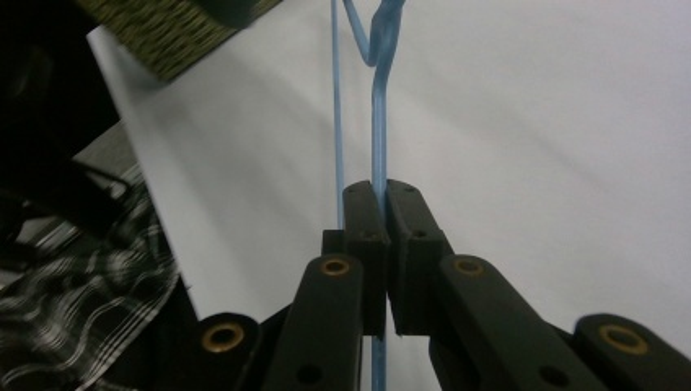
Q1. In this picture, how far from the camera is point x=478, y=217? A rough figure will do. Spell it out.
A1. twenty-one centimetres

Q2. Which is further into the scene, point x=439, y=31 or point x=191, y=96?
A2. point x=191, y=96

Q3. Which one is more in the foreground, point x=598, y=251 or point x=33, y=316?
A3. point x=598, y=251

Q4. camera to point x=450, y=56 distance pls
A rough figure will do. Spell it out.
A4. twenty-six centimetres

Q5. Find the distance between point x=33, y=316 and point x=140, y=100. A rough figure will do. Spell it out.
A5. twenty-three centimetres

